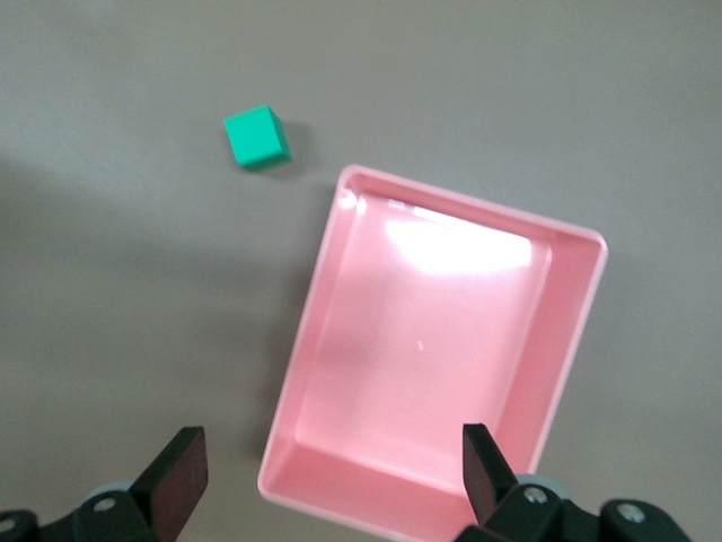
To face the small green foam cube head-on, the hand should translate 94 millimeters left and 164 millimeters up.
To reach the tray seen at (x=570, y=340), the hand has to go right.
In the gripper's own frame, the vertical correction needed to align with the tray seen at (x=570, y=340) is 27 millimeters down.
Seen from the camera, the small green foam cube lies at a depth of 441 millimeters.
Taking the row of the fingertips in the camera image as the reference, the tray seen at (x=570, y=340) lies above it.
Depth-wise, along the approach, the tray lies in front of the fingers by 222 millimeters.
